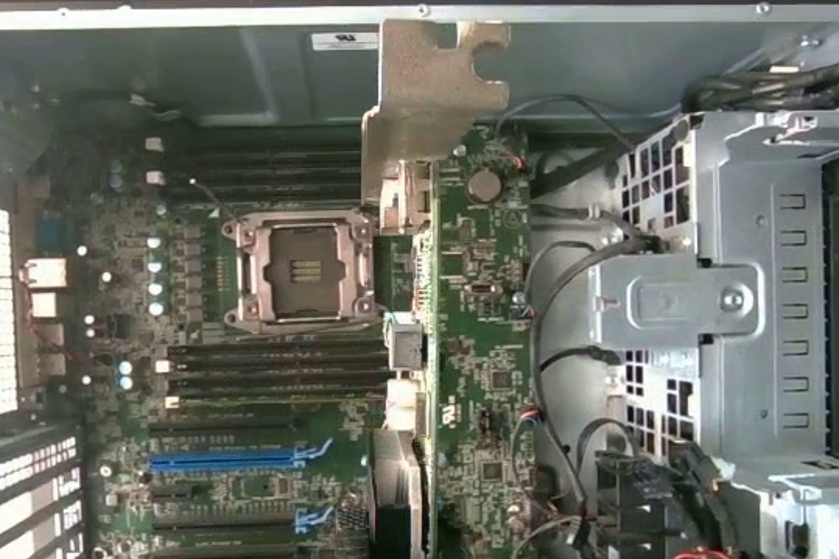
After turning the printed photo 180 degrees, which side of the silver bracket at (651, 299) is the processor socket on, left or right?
right
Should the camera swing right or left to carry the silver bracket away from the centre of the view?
left
